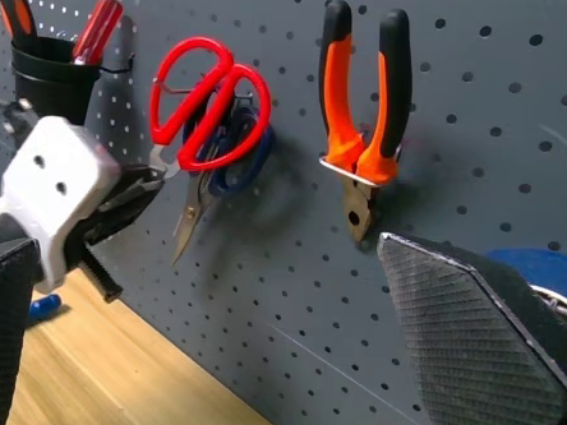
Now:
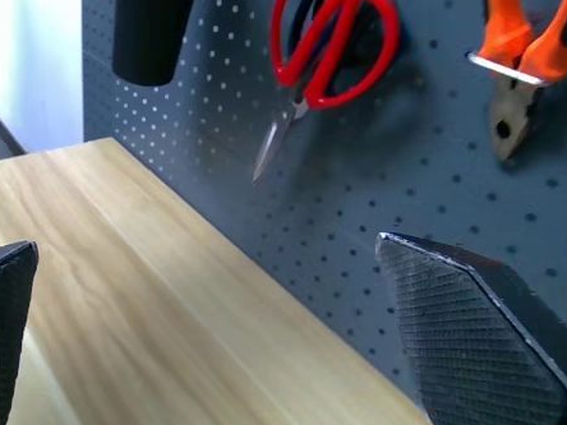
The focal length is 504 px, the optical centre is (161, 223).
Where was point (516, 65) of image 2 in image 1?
[354, 170]
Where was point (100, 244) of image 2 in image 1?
hidden
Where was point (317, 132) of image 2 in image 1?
[208, 216]
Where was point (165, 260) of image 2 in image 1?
[77, 341]
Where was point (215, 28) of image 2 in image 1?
[112, 122]
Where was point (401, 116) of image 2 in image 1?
[276, 204]
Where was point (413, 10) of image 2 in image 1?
[275, 116]
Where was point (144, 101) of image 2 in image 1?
hidden
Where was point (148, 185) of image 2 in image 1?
hidden
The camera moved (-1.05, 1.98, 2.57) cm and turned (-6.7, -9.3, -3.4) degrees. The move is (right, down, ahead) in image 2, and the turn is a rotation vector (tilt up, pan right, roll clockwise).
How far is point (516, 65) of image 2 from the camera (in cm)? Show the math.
Same point in image 1: (354, 170)
Lens distortion: too large to triangulate
Estimated depth: about 23.6 cm
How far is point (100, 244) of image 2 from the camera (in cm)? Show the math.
Same point in image 1: hidden, so can't triangulate
Estimated depth: about 54.0 cm
